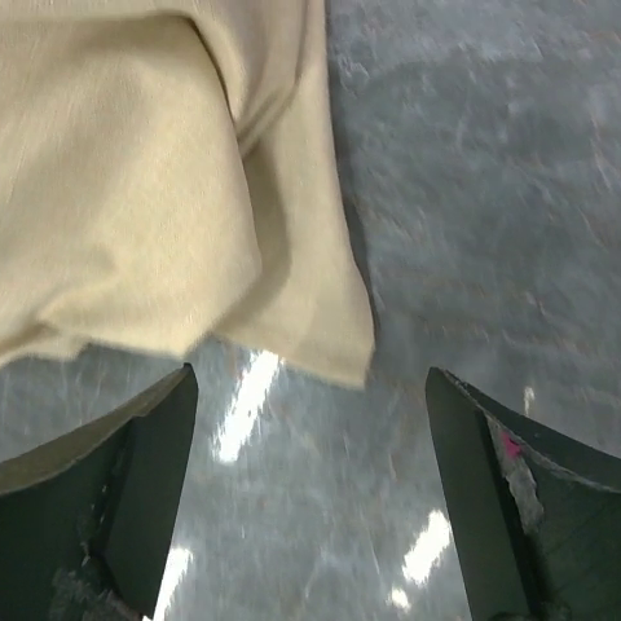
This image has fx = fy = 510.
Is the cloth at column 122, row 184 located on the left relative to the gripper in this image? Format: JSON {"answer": true}
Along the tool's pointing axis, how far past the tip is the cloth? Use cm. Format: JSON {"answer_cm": 8.0}
